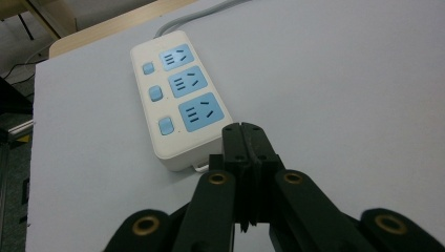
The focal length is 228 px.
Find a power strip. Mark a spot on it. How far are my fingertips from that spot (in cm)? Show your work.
Where the fingertips would meet: pixel (243, 139), depth ≈ 11.2 cm
Power strip: pixel (180, 100), depth ≈ 21.3 cm
Forward = object depth - fingertip depth = 21.3 - 11.2 = 10.1 cm
Right of the fingertips ≈ -4.9 cm
Down from the fingertips ≈ -3.0 cm
Total distance = √(forward² + right² + down²) = √(10.1² + (-4.9)² + (-3.0)²) = 11.6 cm
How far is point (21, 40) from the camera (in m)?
1.78
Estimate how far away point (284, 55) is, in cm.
26.9
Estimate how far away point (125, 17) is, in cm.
41.7
